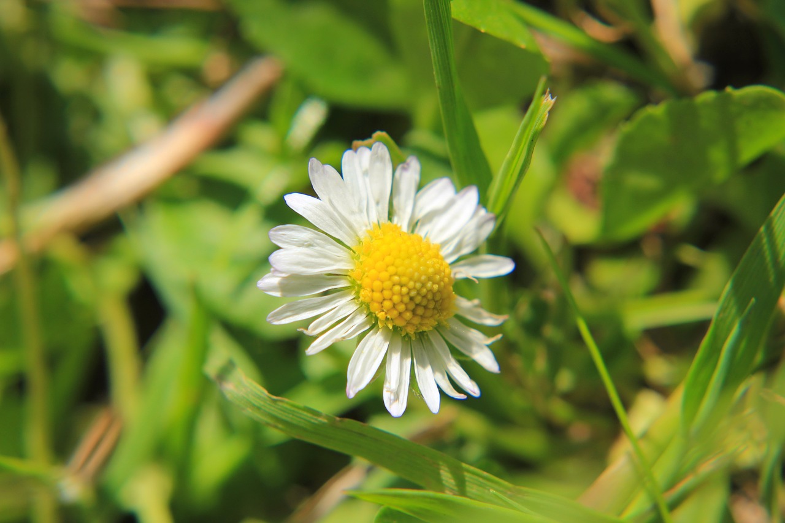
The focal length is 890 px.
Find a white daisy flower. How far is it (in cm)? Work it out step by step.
Location: (387, 274)
Endpoints: (314, 159), (461, 397)
Size in the image = √((461 - 314)² + (397 - 159)²) = 280 px
Real size ≈ 2.1 cm
Distance from the camera = focal length · real size / size in the image = 890 · 2.1 / 280 = 6.7 cm
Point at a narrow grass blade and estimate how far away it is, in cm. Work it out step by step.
Location: (519, 152)
Endpoints: (495, 214), (544, 78)
Size in the image = √((544 - 495)² + (214 - 78)²) = 145 px
Real size ≈ 1.0 cm
Distance from the camera = focal length · real size / size in the image = 890 · 1.0 / 145 = 6.1 cm
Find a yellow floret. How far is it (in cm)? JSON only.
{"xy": [403, 279], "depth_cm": 6.5}
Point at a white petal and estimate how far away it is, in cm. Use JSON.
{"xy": [299, 284], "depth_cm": 6.5}
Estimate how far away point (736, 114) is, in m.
0.07
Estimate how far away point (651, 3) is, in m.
0.10
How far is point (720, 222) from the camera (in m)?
0.09
